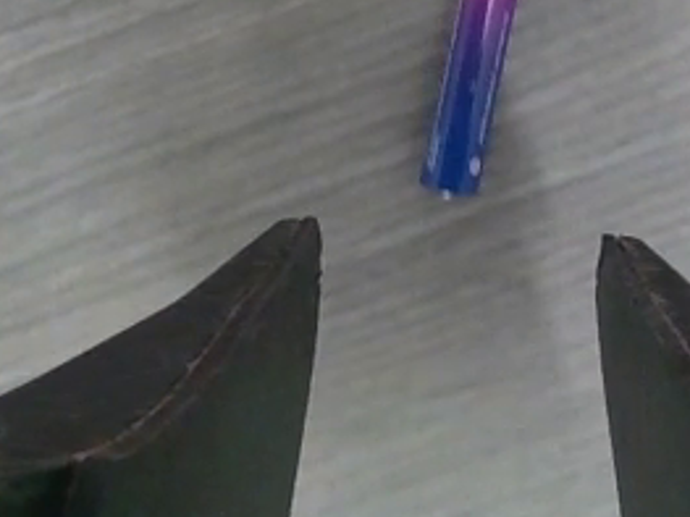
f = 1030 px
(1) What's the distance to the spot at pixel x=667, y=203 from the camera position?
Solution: 18 cm.
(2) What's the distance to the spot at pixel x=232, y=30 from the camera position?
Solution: 18 cm.
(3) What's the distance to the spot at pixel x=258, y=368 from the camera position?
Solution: 12 cm.
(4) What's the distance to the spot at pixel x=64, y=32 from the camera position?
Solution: 18 cm.
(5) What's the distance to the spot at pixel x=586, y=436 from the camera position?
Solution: 19 cm.
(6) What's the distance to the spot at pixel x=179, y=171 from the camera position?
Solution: 19 cm.
